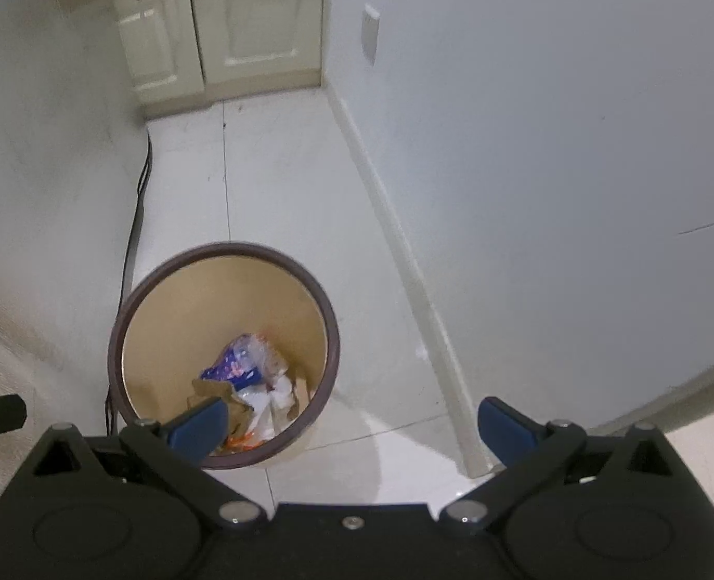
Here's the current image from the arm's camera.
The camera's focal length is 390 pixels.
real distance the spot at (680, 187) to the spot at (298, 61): 1.075m
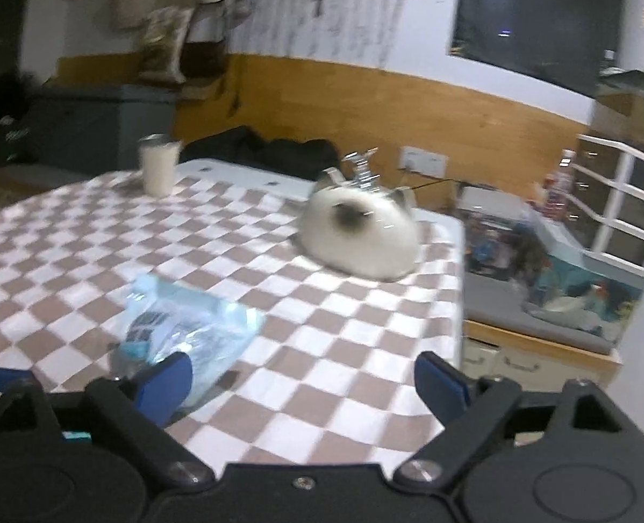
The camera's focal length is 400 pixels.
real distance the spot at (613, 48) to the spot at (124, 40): 2.217m
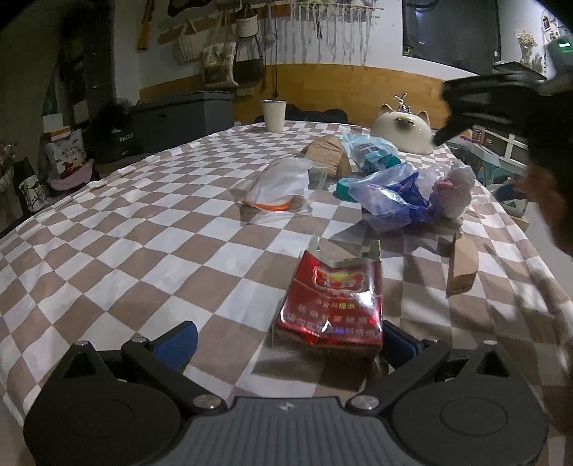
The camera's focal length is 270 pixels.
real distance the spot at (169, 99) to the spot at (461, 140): 1.749m
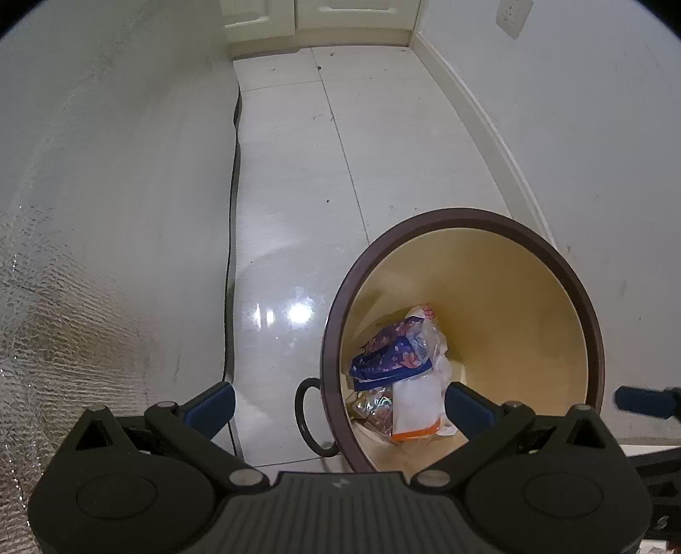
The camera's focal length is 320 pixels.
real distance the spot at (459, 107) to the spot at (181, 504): 0.831m
